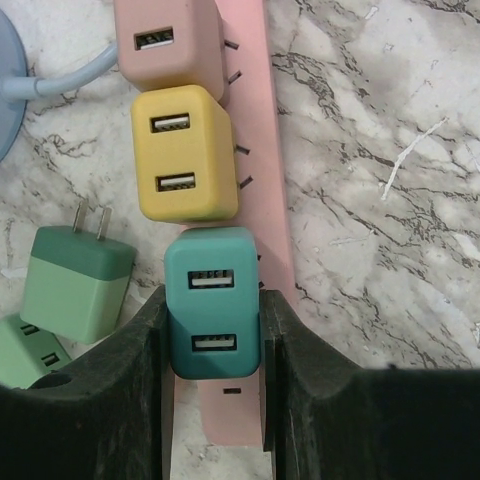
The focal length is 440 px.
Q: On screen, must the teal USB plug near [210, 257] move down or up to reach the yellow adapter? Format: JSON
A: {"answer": "up"}
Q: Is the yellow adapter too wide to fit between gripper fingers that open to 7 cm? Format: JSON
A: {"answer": false}
